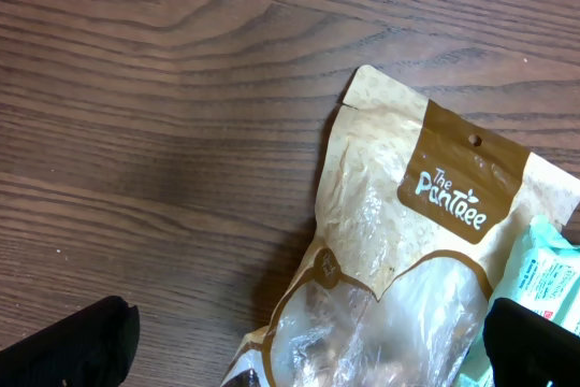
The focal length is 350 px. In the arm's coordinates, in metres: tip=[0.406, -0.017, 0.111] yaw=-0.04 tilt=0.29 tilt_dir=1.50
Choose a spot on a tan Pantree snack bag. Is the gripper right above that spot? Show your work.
Tan Pantree snack bag: pixel (434, 189)
Spot straight below the gripper: (295, 218)
Gap right in the image ≈ 0.072 m
Gap up in the image ≈ 0.023 m
Image right, in the arm's axes = (cos(yaw), sin(yaw)) = (cos(-0.04), sin(-0.04)) = (0.999, -0.040)
Image up, in the arm's axes = (-sin(yaw), cos(yaw)) = (0.040, 0.999)
Move = gap right × image right + gap up × image up = 0.072 × (0.999, -0.040) + 0.023 × (0.040, 0.999) = (0.073, 0.020) m
Target = tip + move = (0.406, -0.017) + (0.073, 0.020) = (0.479, 0.003) m
Length of the move = √(0.073² + 0.020²) = 0.076 m
Lined up (within 0.02 m)? 0.076 ≥ 0.02, so no
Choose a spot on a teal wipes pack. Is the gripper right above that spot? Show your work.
Teal wipes pack: pixel (575, 283)
Spot straight below the gripper: (295, 218)
Gap right in the image ≈ 0.147 m
Gap up in the image ≈ -0.025 m
Image right, in the arm's axes = (cos(yaw), sin(yaw)) = (cos(-0.04), sin(-0.04)) = (0.999, -0.040)
Image up, in the arm's axes = (-sin(yaw), cos(yaw)) = (0.040, 0.999)
Move = gap right × image right + gap up × image up = 0.147 × (0.999, -0.040) + (-0.025) × (0.040, 0.999) = (0.146, -0.031) m
Target = tip + move = (0.406, -0.017) + (0.146, -0.031) = (0.552, -0.048) m
Length of the move = √(0.146² + (-0.031)²) = 0.149 m
Lined up (within 0.02 m)? 0.149 ≥ 0.02, so no
